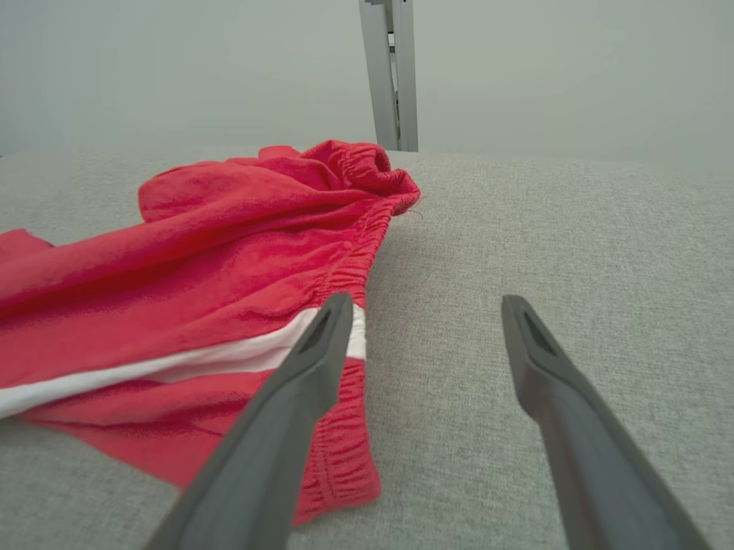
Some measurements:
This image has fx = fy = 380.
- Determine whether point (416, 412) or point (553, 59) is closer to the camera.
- Should be point (416, 412).
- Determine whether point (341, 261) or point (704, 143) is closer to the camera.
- Should be point (341, 261).
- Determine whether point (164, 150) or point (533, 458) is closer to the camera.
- Should be point (533, 458).
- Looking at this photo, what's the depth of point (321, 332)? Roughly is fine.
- Its depth is about 0.10 m.
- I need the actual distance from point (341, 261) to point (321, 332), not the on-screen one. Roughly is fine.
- About 0.07 m apart.
